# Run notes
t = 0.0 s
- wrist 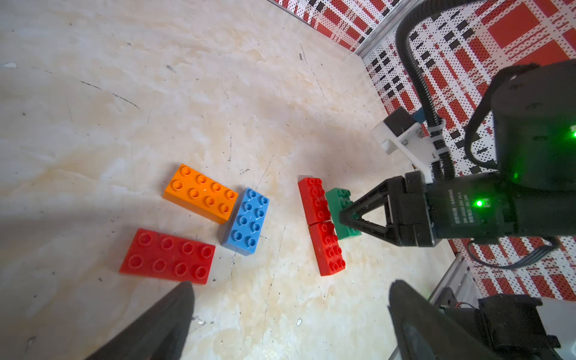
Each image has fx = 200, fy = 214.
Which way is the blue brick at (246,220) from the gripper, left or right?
Left.
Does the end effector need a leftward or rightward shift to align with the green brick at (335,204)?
Right.
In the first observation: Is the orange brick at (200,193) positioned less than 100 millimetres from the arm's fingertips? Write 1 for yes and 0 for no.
0
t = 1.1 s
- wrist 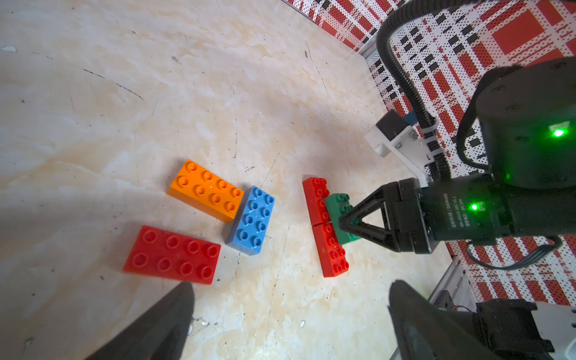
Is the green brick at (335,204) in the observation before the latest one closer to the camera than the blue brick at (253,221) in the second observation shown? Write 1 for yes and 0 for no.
0
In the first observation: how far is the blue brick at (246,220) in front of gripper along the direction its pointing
Roughly 108 millimetres.
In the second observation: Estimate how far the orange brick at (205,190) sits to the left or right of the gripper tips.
Left by 80 millimetres.
